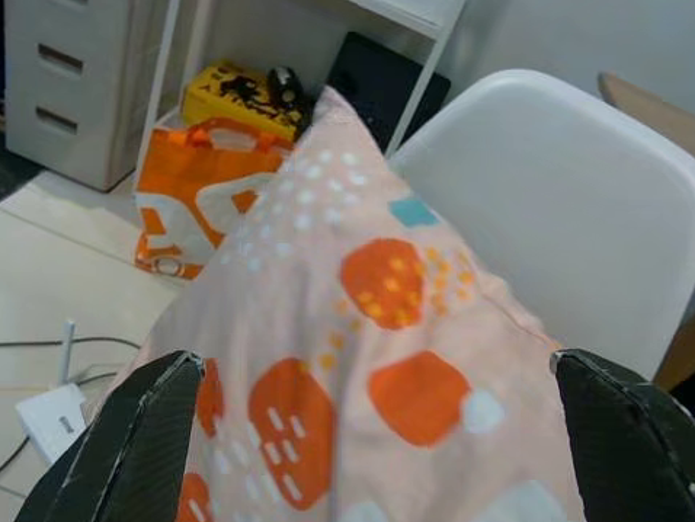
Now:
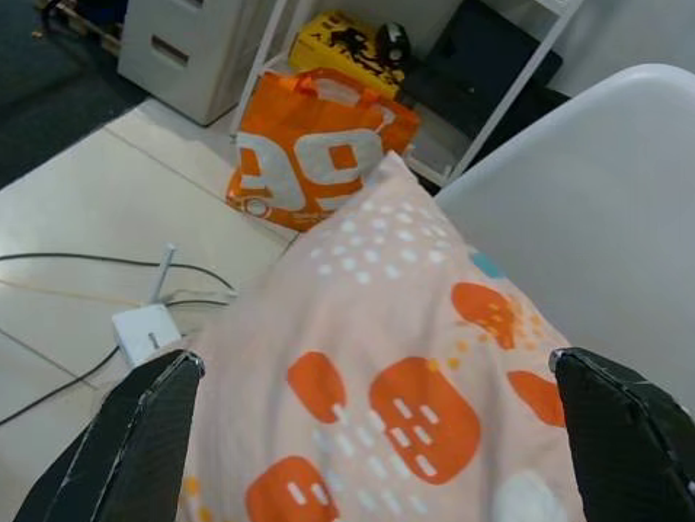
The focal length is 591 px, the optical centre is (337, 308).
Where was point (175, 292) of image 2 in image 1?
[88, 369]
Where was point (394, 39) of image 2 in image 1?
[284, 82]
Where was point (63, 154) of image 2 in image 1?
out of view
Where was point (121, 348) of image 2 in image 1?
[31, 439]
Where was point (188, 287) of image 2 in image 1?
[103, 360]
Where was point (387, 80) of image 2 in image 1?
[283, 122]
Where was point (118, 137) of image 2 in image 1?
[12, 215]
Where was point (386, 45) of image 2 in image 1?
[277, 89]
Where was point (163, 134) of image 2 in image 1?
[62, 205]
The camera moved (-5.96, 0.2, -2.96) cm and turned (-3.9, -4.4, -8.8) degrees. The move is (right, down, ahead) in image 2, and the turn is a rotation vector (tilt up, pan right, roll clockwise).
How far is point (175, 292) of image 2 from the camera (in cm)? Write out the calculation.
In image 1: (88, 369)
Lens distortion: small
Without the rotation = (88, 369) rotated by (3.9, 4.4, 8.8) degrees = (137, 293)
Disparity in x = 137 - 175 = -38 px
Pixels from centre = 137 - 337 = -200 px
Depth = (focal length · move right - pixels from centre · move ahead) / disparity = (591 · (-5.96) - (-200) · (-2.96)) / (-38) = (-3522.36 - 592) / (-38) = -4114.36 / (-38) = 108.3 cm
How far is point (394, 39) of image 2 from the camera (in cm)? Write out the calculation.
In image 1: (284, 82)
Lens distortion: small
Without the rotation = (284, 82) rotated by (3.9, 4.4, 8.8) degrees = (368, 33)
Disparity in x = 368 - 394 = -26 px
Pixels from centre = 368 - 337 = 31 px
Depth = (focal length · move right - pixels from centre · move ahead) / disparity = (591 · (-5.96) - 31 · (-2.96)) / (-26) = (-3522.36 - (-91.76)) / (-26) = -3430.6 / (-26) = 131.9 cm
